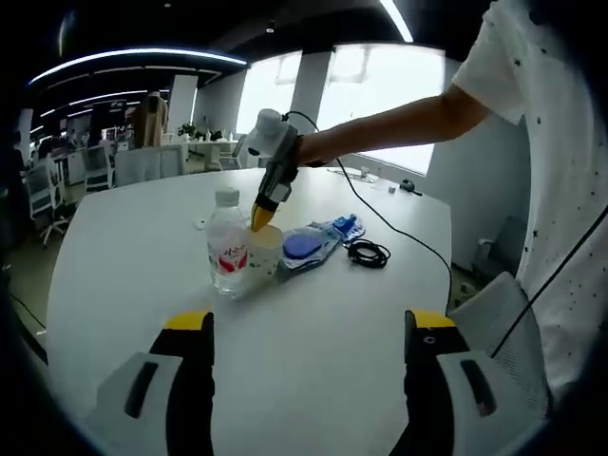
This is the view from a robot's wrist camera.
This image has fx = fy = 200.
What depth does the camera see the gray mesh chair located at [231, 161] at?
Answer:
2.848 meters.
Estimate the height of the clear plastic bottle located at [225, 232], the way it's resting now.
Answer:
0.171 meters.
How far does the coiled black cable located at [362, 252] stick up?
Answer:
0.016 meters.
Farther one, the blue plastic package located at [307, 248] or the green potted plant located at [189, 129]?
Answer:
The green potted plant.
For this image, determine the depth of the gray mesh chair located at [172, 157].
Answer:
0.902 meters.
